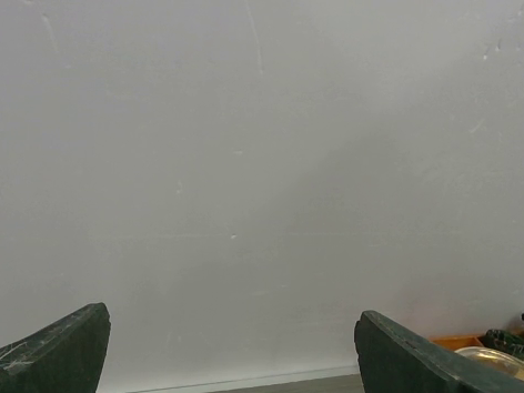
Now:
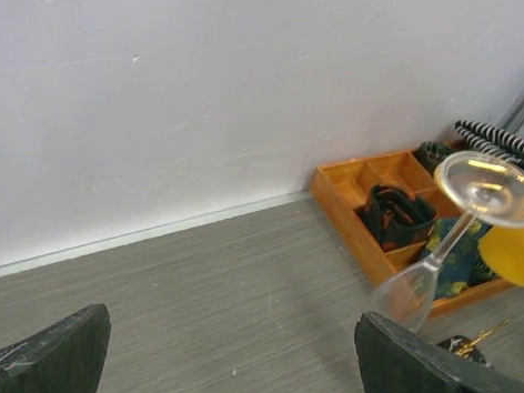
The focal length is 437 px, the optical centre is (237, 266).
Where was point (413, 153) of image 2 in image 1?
[479, 339]
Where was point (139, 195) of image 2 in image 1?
[215, 349]
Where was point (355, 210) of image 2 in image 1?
hidden
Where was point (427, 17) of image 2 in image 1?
[483, 221]
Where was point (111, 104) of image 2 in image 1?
[207, 269]
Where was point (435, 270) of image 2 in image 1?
out of view
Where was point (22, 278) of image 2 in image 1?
out of view
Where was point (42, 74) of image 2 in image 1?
[160, 241]
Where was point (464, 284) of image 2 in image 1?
out of view
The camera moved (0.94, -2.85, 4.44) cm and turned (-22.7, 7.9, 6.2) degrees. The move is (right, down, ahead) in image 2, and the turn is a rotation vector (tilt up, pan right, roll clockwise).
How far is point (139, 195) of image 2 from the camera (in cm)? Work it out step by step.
Same point in image 1: (215, 349)
Lens distortion: small
With the camera's turn undone = (215, 349) rotated by (22.7, -7.9, -6.2) degrees = (153, 179)
Parallax in y = 179 - 195 = -16 px
Pixels from centre = 179 - 266 = -87 px
Depth = (focal length * move down - pixels from centre * move ahead) / parallax = (437 * (-2.85) - (-87) * 4.44) / (-16) = (-1245.45 - (-386.28)) / (-16) = -859.17 / (-16) = 53.7 cm
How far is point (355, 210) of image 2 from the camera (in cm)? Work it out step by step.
Same point in image 1: hidden, so can't triangulate
Depth: about 60.6 cm
